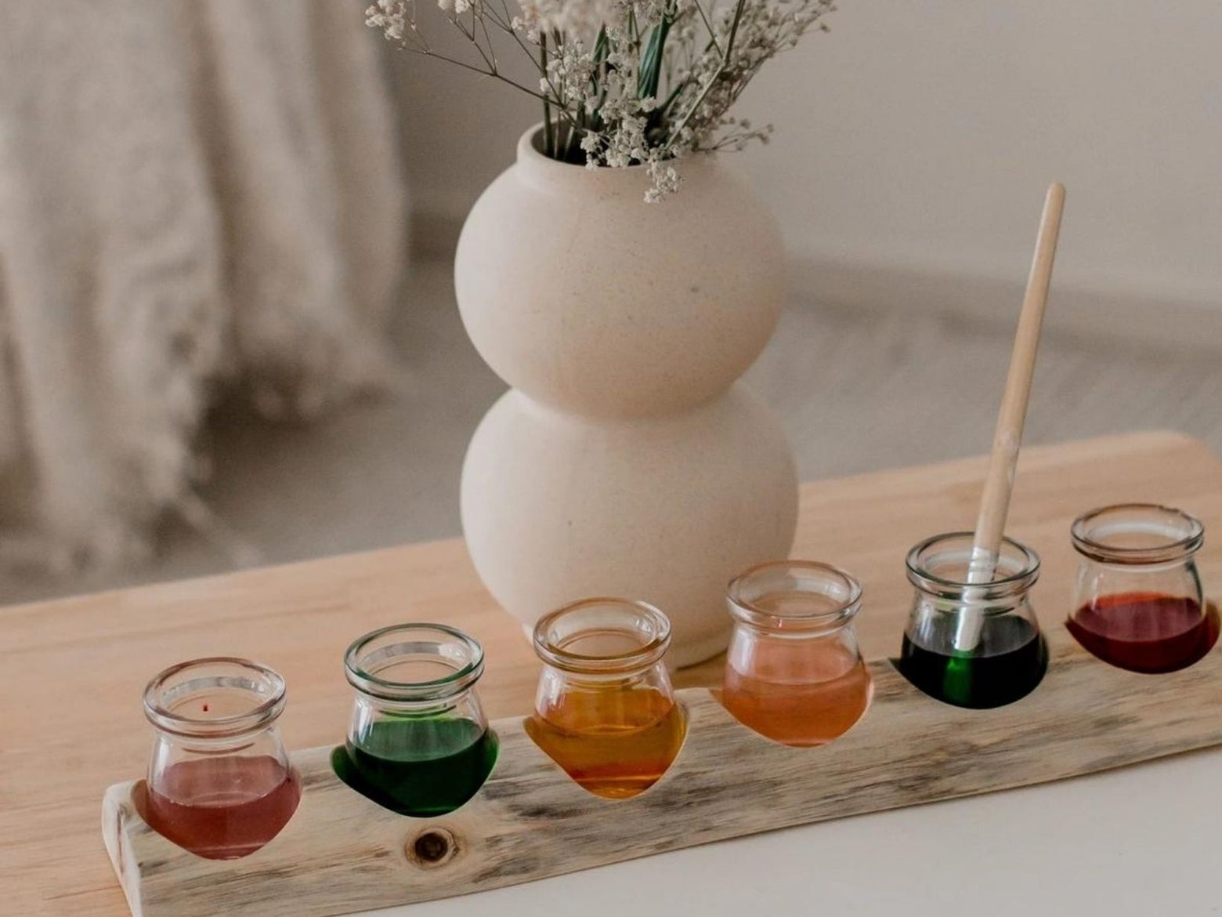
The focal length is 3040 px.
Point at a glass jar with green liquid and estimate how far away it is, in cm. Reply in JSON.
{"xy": [417, 720], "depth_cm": 101.2}
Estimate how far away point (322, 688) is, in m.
1.155
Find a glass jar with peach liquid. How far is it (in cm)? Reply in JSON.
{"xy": [794, 653], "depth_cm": 105.8}
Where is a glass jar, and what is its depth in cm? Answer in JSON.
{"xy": [218, 757], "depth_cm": 99.7}
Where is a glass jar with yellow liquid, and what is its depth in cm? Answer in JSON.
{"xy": [607, 696], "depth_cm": 103.9}
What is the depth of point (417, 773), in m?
1.010
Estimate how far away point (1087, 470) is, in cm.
134.7
